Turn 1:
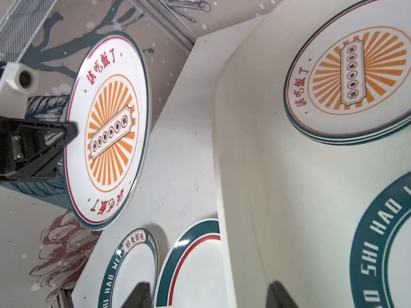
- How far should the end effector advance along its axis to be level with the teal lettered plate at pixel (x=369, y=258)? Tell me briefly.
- 9.3 centimetres in the pointing direction.
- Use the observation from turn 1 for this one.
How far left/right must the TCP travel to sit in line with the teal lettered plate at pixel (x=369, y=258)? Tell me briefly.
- Estimate: 13.7 centimetres right.
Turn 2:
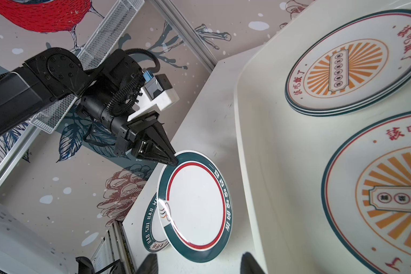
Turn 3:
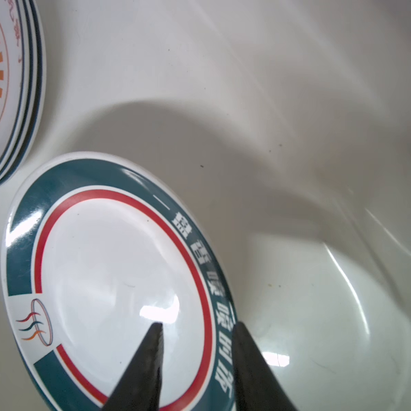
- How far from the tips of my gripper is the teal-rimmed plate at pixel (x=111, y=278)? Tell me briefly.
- roughly 8.4 centimetres
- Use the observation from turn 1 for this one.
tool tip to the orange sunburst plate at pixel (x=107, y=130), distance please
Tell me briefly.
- Approximately 21.7 centimetres.
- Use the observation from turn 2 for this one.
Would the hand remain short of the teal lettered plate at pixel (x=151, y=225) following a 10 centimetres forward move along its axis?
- Yes.
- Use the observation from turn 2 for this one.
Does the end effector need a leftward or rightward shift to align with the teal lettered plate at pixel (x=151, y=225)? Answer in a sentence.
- That's left.
